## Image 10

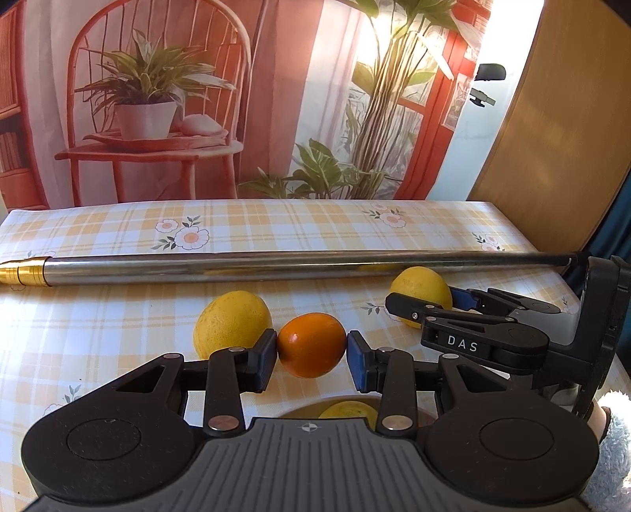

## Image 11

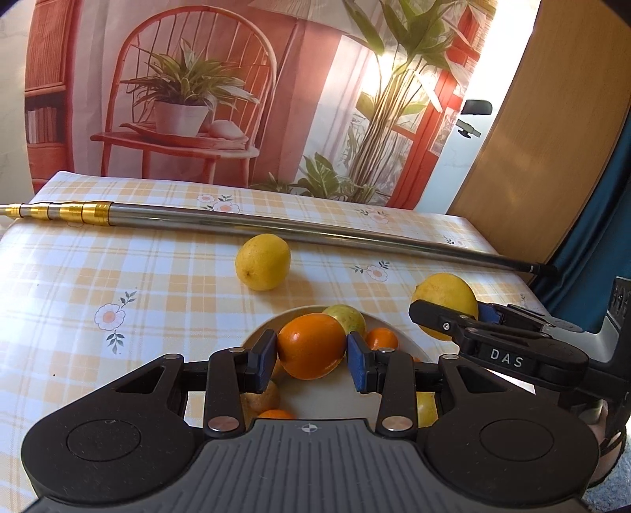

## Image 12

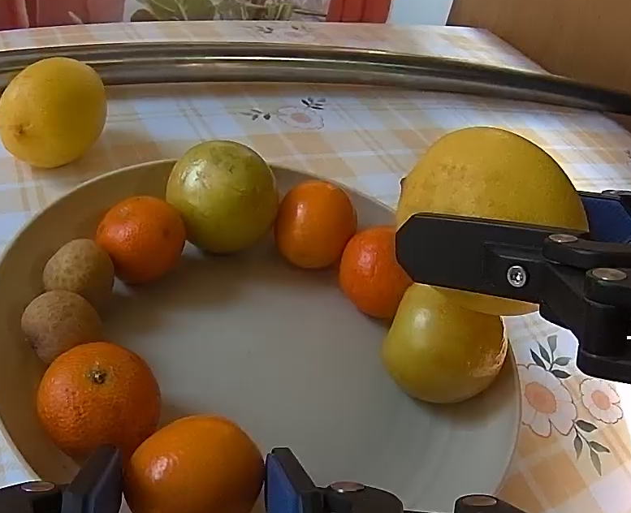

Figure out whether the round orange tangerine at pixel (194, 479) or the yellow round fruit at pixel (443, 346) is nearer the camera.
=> The round orange tangerine is closest.
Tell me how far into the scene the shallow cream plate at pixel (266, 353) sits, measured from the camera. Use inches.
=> 9.0 in, roughly.
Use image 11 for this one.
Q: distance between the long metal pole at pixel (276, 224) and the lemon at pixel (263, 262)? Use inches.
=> approx 3.8 in
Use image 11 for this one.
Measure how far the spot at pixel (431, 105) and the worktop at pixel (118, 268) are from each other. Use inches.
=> It's about 31.0 in.
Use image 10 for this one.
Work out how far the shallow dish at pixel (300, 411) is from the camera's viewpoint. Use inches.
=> The shallow dish at pixel (300, 411) sits about 6.6 in away.
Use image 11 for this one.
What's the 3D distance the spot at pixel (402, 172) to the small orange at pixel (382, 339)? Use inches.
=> Best guess: 25.8 in.
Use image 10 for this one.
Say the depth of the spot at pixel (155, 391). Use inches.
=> I'd estimate 2.7 in.
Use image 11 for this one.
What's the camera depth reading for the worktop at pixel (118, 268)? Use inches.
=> About 10.5 in.
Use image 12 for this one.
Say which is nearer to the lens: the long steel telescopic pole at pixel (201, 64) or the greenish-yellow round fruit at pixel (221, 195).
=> It looks like the greenish-yellow round fruit is nearer.
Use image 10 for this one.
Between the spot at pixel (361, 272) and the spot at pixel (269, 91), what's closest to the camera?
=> The spot at pixel (361, 272) is closest.
